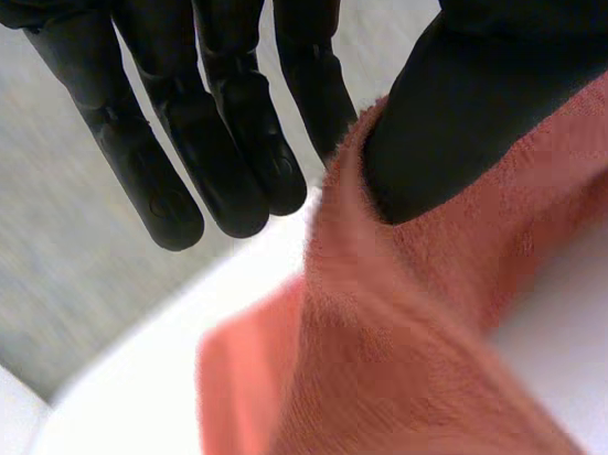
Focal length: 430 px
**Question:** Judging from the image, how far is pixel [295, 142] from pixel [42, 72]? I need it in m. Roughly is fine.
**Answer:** Approx. 0.34 meters.

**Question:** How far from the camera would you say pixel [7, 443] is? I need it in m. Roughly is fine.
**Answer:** Approx. 0.46 meters.

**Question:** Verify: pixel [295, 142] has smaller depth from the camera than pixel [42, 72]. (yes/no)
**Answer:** No.

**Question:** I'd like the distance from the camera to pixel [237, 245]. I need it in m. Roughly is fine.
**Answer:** Approx. 0.65 meters.

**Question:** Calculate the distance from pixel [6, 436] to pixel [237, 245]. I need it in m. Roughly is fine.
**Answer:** Approx. 0.37 meters.

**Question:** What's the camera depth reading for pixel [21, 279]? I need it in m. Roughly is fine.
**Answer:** Approx. 0.56 meters.

